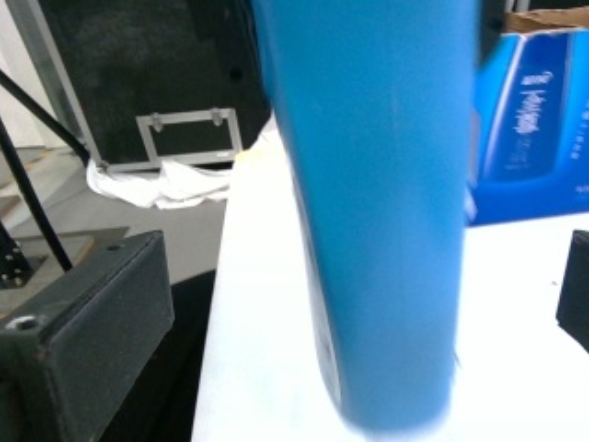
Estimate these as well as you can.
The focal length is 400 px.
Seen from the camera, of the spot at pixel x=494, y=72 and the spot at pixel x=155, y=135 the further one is the spot at pixel x=155, y=135.
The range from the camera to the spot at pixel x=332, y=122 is 7.4 centimeters.
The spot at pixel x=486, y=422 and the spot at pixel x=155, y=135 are 193.9 centimeters apart.
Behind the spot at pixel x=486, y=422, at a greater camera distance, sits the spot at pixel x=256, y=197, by 24.1 centimeters.
